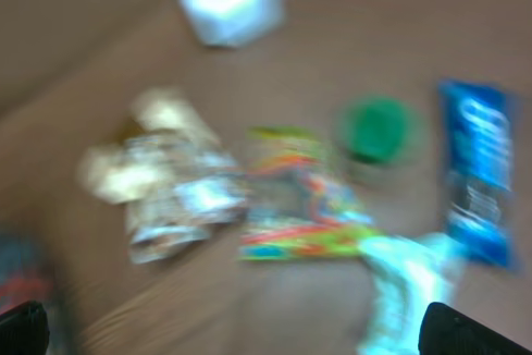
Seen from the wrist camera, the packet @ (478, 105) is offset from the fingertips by 25.7 cm right.
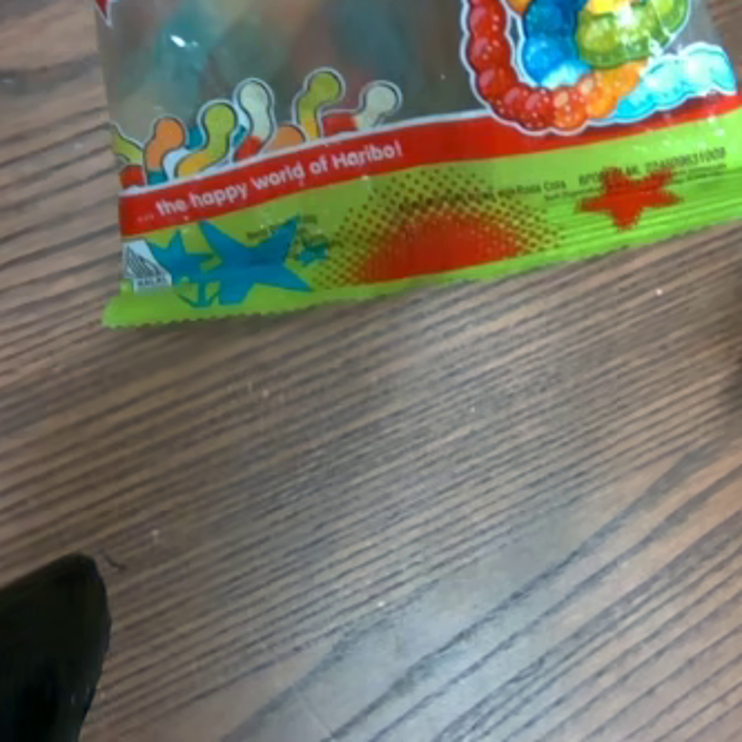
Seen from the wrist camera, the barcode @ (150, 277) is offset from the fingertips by 7.2 cm left.
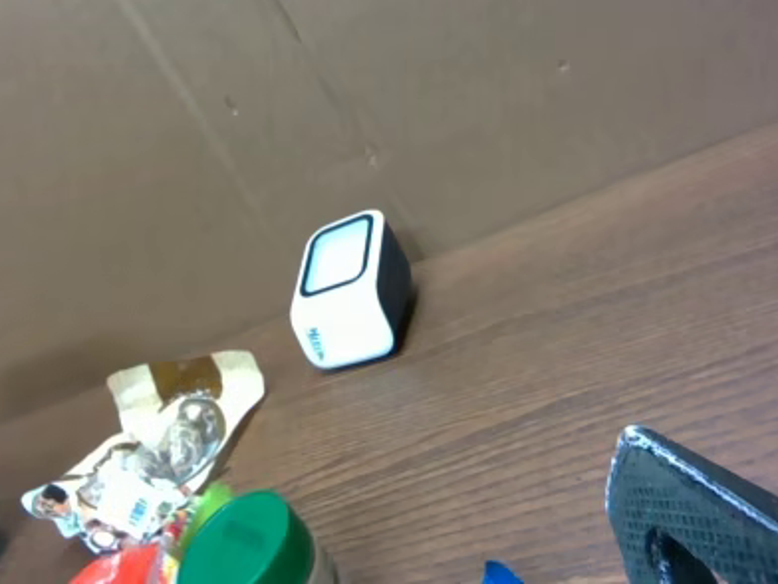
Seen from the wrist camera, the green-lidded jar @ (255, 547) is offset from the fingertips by 2.0 cm left.
